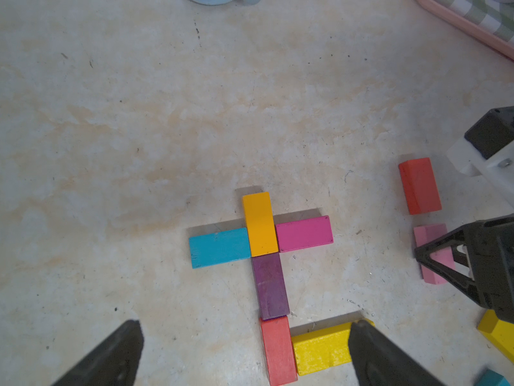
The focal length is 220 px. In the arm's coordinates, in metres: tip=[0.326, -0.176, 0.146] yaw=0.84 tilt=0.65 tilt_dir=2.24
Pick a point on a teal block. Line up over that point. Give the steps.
Teal block: pixel (218, 247)
Going straight down, the gripper lands at: (221, 275)
Gap right in the picture ≈ -0.004 m
Gap up in the picture ≈ 0.027 m
Picture right, in the arm's axes = (cos(yaw), sin(yaw)) = (cos(0.84), sin(0.84)) = (0.667, 0.745)
Picture up, in the arm's axes = (-sin(yaw), cos(yaw)) = (-0.745, 0.667)
Move = gap right × picture right + gap up × picture up = -0.004 × (0.667, 0.745) + 0.027 × (-0.745, 0.667) = (-0.023, 0.015) m
New position = tip + move = (0.326, -0.176) + (-0.023, 0.015) = (0.303, -0.161) m
Length of the move = √((-0.023)² + 0.015²) = 0.027 m
Lined up already (within 0.02 m)? 0.027 ≥ 0.02, so no
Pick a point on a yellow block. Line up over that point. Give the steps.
Yellow block: pixel (318, 349)
Going straight down, the gripper lands at: (221, 275)
Gap right in the picture ≈ 0.096 m
Gap up in the picture ≈ -0.066 m
Picture right, in the arm's axes = (cos(yaw), sin(yaw)) = (cos(0.84), sin(0.84)) = (0.667, 0.745)
Picture up, in the arm's axes = (-sin(yaw), cos(yaw)) = (-0.745, 0.667)
Move = gap right × picture right + gap up × picture up = 0.096 × (0.667, 0.745) + (-0.066) × (-0.745, 0.667) = (0.113, 0.027) m
New position = tip + move = (0.326, -0.176) + (0.113, 0.027) = (0.439, -0.149) m
Length of the move = √(0.113² + 0.027²) = 0.116 m
Lined up already (within 0.02 m)? 0.116 ≥ 0.02, so no
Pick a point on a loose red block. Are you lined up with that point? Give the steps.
Loose red block: pixel (420, 186)
Going straight down, the gripper lands at: (221, 275)
Gap right in the picture ≈ 0.223 m
Gap up in the picture ≈ 0.091 m
Picture right, in the arm's axes = (cos(yaw), sin(yaw)) = (cos(0.84), sin(0.84)) = (0.667, 0.745)
Picture up, in the arm's axes = (-sin(yaw), cos(yaw)) = (-0.745, 0.667)
Move = gap right × picture right + gap up × picture up = 0.223 × (0.667, 0.745) + 0.091 × (-0.745, 0.667) = (0.081, 0.227) m
New position = tip + move = (0.326, -0.176) + (0.081, 0.227) = (0.407, 0.051) m
Length of the move = √(0.081² + 0.227²) = 0.241 m
Lined up (within 0.02 m)? 0.241 ≥ 0.02, so no
